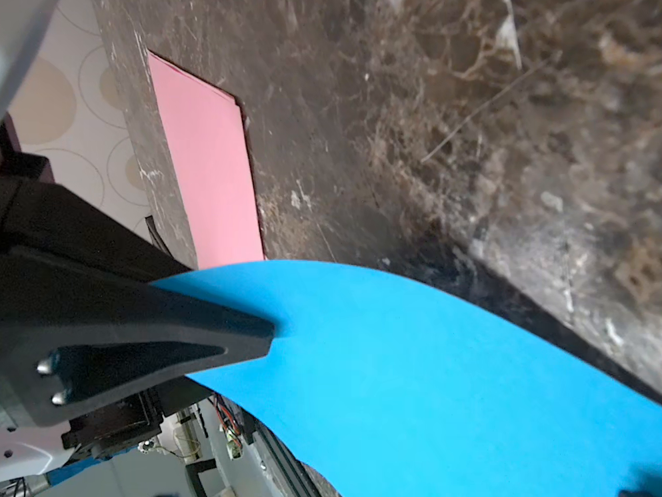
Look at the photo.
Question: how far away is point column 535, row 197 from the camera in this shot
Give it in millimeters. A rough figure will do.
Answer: 89

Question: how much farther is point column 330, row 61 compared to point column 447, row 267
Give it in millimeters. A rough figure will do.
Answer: 26

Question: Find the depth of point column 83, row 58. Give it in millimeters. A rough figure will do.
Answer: 623

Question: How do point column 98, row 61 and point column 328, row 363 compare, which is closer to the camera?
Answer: point column 328, row 363

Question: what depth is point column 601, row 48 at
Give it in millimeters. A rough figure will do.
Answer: 69

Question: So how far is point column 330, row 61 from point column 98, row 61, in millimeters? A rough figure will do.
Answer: 589

